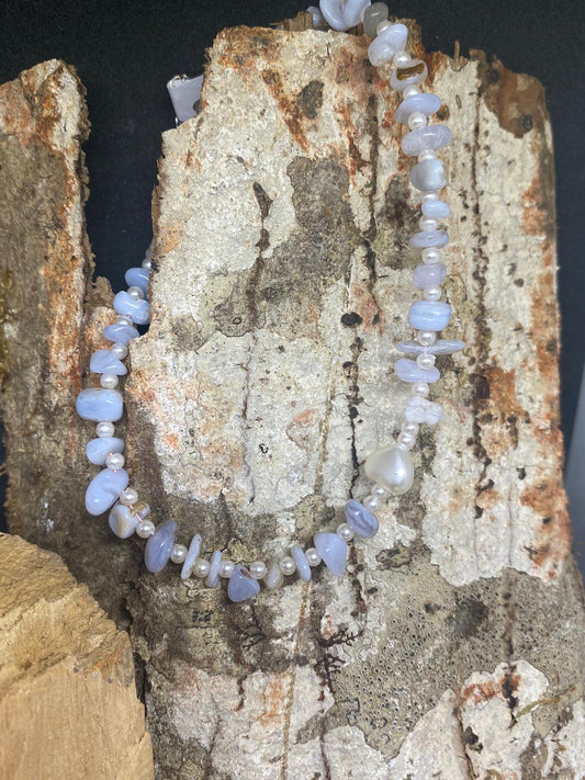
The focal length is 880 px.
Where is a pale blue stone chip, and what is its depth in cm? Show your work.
Pixel: (159, 546)
Endpoints: (149, 571), (170, 520)
Apparent span = sqrt((170 - 149)^2 + (571 - 520)^2) = 55 px
Real span: about 1.4 cm
Depth = focal length * real span / apparent span = 880 * 1.4 / 55 = 22.4 cm
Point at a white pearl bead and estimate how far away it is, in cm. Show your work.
Pixel: (391, 468)
Endpoints: (368, 455), (412, 482)
Apparent span = sqrt((412 - 368)^2 + (482 - 455)^2) = 52 px
Real span: about 1.3 cm
Depth = focal length * real span / apparent span = 880 * 1.3 / 52 = 22.0 cm
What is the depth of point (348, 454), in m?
0.228
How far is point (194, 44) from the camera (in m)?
0.256
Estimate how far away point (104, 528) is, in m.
0.229
